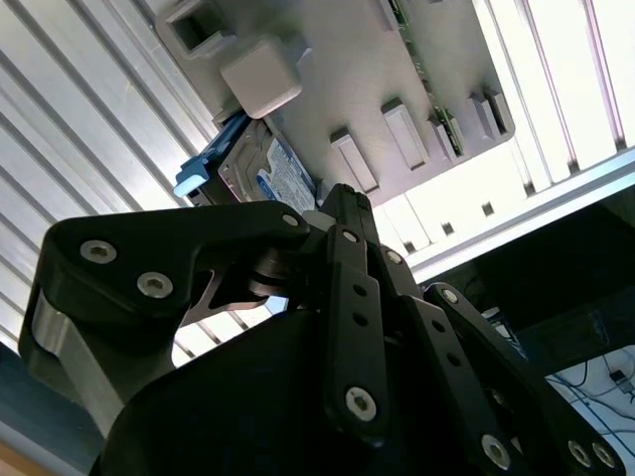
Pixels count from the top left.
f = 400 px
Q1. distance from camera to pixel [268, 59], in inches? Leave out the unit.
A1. 6.8

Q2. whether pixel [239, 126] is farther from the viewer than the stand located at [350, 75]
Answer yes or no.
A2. no

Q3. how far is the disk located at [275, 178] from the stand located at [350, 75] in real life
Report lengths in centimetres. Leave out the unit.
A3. 11.1

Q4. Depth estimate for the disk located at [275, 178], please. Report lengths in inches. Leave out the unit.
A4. 10.0

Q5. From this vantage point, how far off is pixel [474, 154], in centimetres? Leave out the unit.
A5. 33.3

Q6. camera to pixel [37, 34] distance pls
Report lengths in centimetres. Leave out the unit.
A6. 29.8

